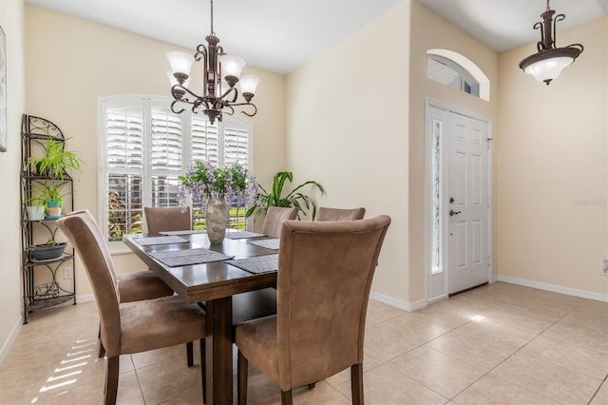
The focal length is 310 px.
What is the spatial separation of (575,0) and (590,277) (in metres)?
2.86

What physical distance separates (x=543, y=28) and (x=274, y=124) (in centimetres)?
333

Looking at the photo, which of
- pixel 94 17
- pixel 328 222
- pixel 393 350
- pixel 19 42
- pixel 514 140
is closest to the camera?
pixel 328 222

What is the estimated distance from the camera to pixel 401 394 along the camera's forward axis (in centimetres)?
175

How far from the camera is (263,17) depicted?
10.8 ft

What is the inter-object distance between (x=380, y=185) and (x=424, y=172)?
1.52 feet

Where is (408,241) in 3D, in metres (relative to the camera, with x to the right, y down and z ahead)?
(1.04, 0.39, 3.05)

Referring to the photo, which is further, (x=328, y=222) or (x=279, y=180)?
(x=279, y=180)

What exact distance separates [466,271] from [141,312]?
11.5 feet

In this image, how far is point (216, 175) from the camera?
218 centimetres

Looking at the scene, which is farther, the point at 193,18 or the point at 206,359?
the point at 193,18

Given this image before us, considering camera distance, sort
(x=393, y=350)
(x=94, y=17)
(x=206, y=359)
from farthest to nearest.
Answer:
(x=94, y=17), (x=393, y=350), (x=206, y=359)

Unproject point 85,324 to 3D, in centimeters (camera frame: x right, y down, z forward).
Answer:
(-192, 108, 269)

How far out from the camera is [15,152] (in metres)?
2.61

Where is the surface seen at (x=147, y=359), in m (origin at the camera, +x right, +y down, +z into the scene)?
(-1.08, 1.09, 2.12)

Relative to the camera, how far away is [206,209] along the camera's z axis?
7.43 ft

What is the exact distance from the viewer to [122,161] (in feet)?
11.5

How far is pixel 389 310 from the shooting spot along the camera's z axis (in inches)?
121

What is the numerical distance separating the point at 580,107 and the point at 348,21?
2.76m

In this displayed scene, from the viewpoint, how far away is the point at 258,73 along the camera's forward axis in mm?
4578

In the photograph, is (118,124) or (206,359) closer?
(206,359)

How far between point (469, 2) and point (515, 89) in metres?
1.51

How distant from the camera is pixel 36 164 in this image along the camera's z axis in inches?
117
